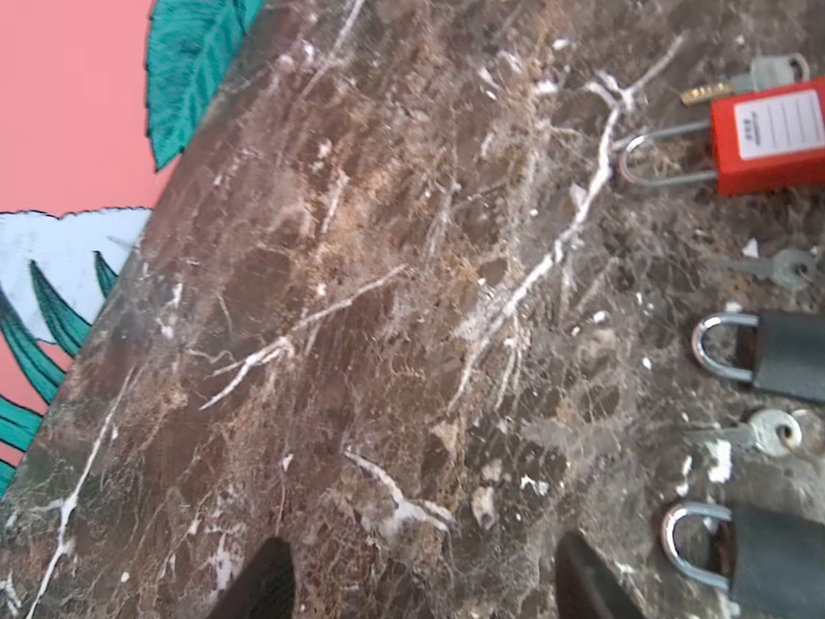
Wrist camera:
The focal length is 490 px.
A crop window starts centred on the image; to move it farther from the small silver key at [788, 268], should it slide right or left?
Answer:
left
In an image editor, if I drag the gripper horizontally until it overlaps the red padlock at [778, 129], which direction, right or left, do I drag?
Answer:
right
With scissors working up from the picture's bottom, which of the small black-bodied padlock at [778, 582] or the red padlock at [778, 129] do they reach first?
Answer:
the small black-bodied padlock
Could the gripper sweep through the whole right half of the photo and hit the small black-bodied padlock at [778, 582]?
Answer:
yes
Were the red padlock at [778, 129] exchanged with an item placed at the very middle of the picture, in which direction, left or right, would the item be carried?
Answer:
right
